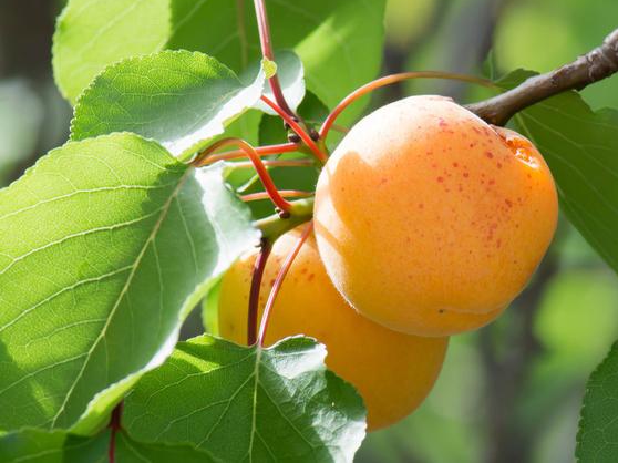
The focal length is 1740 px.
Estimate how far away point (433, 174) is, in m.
0.30
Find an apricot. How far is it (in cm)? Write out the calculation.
Position in the image: (432, 217)
Edge pixels: (315, 230), (556, 202)
Apparent span = √((556 - 315)² + (230 - 202)²) = 243 px
Actual span ≈ 4.3 cm
Depth = focal length · actual span / apparent span = 1740 · 4.3 / 243 = 30.8 cm
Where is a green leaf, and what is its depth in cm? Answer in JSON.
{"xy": [614, 191], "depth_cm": 36.5}
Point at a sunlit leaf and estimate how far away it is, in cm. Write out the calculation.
Position in the image: (166, 100)
Edge pixels: (75, 109), (261, 89)
Apparent span = √((261 - 75)² + (109 - 89)²) = 187 px
Actual span ≈ 3.6 cm
Depth = focal length · actual span / apparent span = 1740 · 3.6 / 187 = 33.5 cm
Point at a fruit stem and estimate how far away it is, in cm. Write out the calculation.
Position in the image: (389, 82)
Edge pixels: (325, 120), (488, 80)
Apparent span = √((488 - 325)² + (120 - 80)²) = 168 px
Actual span ≈ 3.3 cm
Depth = focal length · actual span / apparent span = 1740 · 3.3 / 168 = 34.2 cm
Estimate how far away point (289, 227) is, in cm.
34.3
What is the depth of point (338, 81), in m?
0.43
